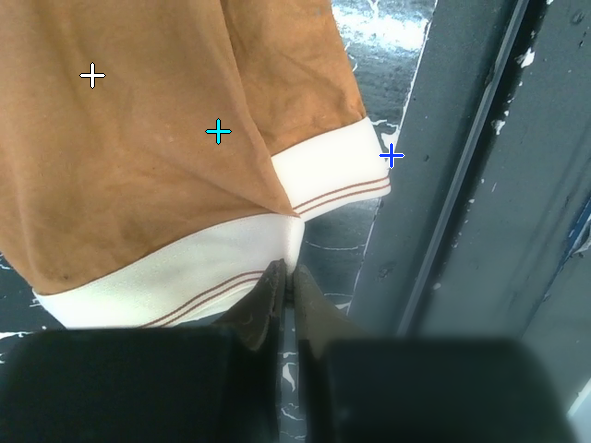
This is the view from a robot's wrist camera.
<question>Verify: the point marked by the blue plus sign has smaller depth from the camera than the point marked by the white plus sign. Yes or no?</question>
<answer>no</answer>
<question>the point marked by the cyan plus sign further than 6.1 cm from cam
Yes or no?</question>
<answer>yes</answer>
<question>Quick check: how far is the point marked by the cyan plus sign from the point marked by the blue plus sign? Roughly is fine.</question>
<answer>~8 cm</answer>
